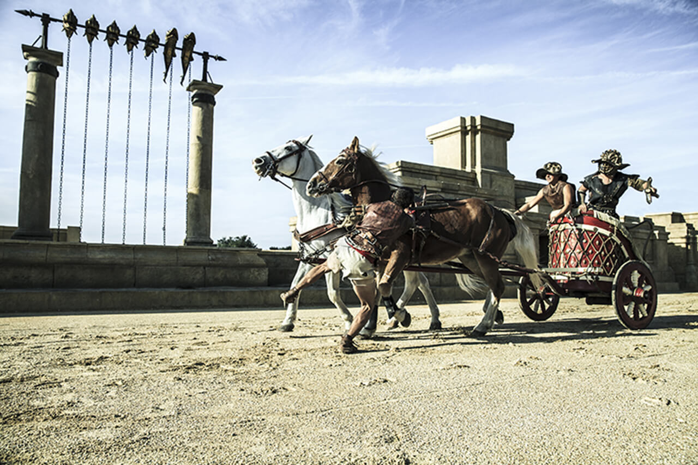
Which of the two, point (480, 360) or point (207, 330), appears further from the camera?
point (207, 330)

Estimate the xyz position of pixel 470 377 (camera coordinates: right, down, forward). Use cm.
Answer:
(90, 108, 391)

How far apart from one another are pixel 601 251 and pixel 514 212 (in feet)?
4.10

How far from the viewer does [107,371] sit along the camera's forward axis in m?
4.12

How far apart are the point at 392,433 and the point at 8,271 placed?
1024cm

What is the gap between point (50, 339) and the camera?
229 inches

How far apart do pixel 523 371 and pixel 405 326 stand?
231 centimetres

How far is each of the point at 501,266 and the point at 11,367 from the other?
5005mm

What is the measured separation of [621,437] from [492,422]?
625 mm

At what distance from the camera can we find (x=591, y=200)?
7438mm

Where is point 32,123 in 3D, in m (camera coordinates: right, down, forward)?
(-7.64, -2.63, 12.67)

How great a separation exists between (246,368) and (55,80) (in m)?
12.0

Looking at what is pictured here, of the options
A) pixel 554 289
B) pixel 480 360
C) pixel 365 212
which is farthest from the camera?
pixel 554 289

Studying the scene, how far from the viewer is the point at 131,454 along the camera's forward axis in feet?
7.66

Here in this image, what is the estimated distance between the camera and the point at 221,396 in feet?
11.0

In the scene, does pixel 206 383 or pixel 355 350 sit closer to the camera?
pixel 206 383

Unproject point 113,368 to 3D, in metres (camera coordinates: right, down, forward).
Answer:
(-1.90, 1.10, 4.24)

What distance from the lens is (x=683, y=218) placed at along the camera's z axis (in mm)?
22422

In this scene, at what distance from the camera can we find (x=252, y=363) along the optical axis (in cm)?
448

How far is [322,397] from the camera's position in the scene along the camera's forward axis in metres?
3.33

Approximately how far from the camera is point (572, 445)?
2.50 metres

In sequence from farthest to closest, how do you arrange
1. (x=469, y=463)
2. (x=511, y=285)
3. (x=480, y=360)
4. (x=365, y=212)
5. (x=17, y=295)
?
(x=511, y=285) > (x=17, y=295) > (x=365, y=212) > (x=480, y=360) > (x=469, y=463)

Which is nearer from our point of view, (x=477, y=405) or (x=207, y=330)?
(x=477, y=405)
